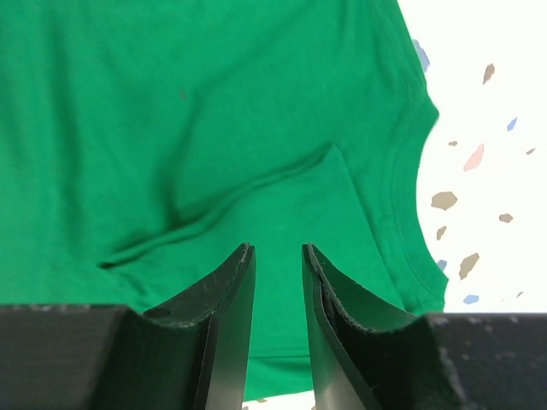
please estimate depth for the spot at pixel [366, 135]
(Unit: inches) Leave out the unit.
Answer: 8.2
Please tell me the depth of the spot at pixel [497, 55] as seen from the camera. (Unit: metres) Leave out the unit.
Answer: 0.202
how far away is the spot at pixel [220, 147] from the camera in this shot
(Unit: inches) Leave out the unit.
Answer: 7.8
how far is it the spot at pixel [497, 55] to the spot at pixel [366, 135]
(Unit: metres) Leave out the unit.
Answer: 0.093
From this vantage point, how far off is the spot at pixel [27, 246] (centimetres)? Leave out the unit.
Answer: 20.4
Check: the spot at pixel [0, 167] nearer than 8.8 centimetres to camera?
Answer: No
